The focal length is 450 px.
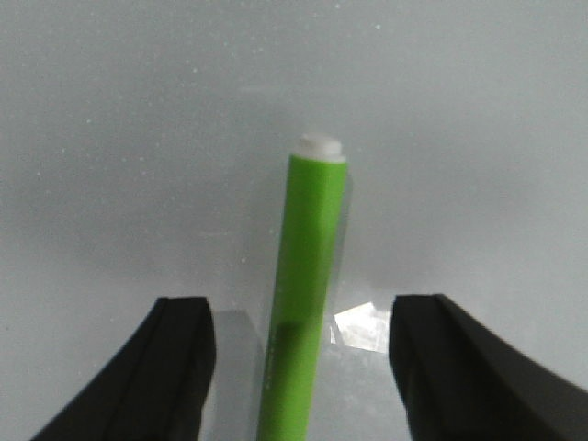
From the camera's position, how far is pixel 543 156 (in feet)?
0.424

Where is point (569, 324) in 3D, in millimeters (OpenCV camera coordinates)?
(85, 35, 139)

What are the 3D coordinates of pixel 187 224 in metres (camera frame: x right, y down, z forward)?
(-0.031, 0.004, 0.136)

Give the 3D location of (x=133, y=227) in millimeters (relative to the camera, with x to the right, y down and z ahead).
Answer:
(-48, 5, 137)

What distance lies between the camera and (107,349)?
0.145 metres

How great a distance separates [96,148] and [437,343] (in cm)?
10.6

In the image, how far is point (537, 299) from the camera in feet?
0.451

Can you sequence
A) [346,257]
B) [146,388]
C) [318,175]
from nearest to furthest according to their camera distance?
[146,388] < [318,175] < [346,257]

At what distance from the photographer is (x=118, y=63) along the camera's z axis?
12.8cm

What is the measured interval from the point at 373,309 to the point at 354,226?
27 millimetres

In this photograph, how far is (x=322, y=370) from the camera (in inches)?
5.69

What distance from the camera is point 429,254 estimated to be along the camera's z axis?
0.136 metres

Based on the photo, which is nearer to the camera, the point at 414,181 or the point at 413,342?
the point at 413,342

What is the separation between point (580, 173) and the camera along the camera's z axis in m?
0.130

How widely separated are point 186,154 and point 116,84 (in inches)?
1.07

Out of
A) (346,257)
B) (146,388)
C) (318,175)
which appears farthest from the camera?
(346,257)

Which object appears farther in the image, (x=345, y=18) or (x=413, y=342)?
(x=345, y=18)

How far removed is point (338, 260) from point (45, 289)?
0.091 metres

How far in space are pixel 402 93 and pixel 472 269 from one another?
0.056m

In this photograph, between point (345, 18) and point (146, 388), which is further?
point (345, 18)

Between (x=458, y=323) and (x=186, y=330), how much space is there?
56mm

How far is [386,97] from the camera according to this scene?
12.7 cm

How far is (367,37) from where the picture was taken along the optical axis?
125mm
